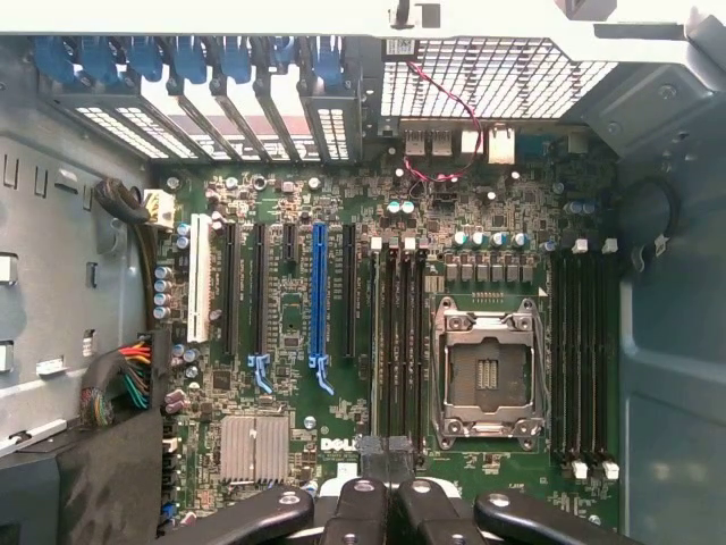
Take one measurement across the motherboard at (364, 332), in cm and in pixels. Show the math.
Physical size: about 31.0 cm
Edge pixels: (173, 334), (616, 331)
Apparent size = sqrt((616 - 173)^2 + (334 - 331)^2) = 443 px
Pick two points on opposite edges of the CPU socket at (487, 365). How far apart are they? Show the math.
Physical size: about 8.5 cm
Edge pixels: (487, 312), (487, 437)
Apparent size = 437 - 312 = 125 px
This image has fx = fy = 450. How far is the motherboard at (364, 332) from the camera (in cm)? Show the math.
Distance = focal length * physical size / apparent size = 450 * 31.0 / 443 = 31.5 cm
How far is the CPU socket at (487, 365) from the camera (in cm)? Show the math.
Distance = focal length * physical size / apparent size = 450 * 8.5 / 125 = 30.6 cm
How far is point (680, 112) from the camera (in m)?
0.209
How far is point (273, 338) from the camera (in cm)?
31.3
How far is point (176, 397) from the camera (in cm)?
30.4
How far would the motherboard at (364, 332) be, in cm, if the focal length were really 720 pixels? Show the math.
Distance = focal length * physical size / apparent size = 720 * 31.0 / 443 = 50.4 cm
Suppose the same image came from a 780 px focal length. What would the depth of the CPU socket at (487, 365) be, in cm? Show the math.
Distance = focal length * physical size / apparent size = 780 * 8.5 / 125 = 53.0 cm
